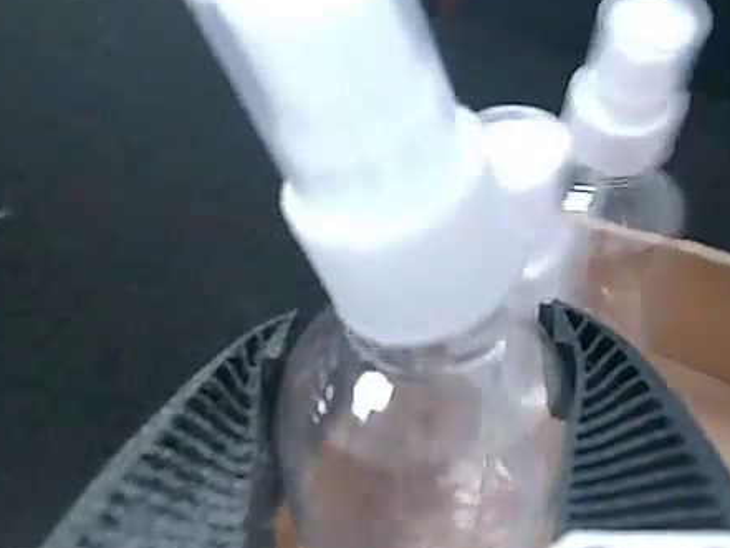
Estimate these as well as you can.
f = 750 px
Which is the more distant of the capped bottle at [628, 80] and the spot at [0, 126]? spot at [0, 126]
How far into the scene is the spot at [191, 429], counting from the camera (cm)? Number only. 10.1
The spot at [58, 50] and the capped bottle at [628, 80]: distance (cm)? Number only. 34.0
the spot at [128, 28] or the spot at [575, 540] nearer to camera spot at [575, 540]
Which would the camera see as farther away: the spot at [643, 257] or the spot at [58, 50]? spot at [58, 50]
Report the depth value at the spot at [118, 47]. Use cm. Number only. 39.3
